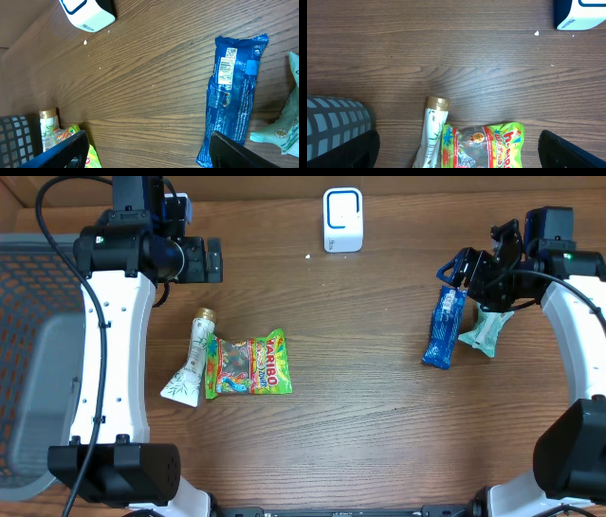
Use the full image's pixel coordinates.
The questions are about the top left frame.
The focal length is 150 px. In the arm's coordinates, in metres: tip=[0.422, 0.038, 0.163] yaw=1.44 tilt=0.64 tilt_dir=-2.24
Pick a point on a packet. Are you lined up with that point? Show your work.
Packet: pixel (233, 88)
Going straight down, the gripper lands at: (206, 95)
Gap right in the image: about 0.038 m
Gap up in the image: about 0.017 m
Image right, in the arm's axes = (cos(yaw), sin(yaw)) = (cos(1.44), sin(1.44)) = (0.130, 0.991)
Image up, in the arm's axes = (-sin(yaw), cos(yaw)) = (-0.991, 0.130)
Move = gap right * image right + gap up * image up = 0.038 * (0.130, 0.991) + 0.017 * (-0.991, 0.130) = (-0.012, 0.040) m
Goal = tip + move = (0.422, 0.038) + (-0.012, 0.040) = (0.410, 0.078) m
Length of the move = sqrt((-0.012)^2 + 0.040^2) = 0.042 m
Lined up (within 0.02 m)? 0.042 >= 0.02, so no
